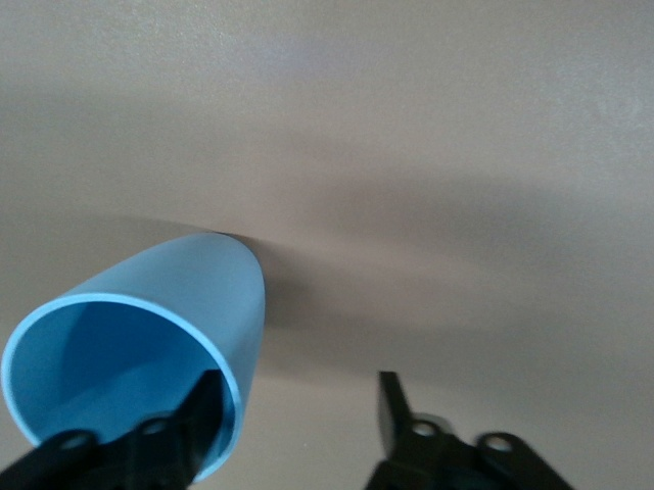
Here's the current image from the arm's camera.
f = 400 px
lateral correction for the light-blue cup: Left.
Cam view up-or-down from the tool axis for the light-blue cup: Up.
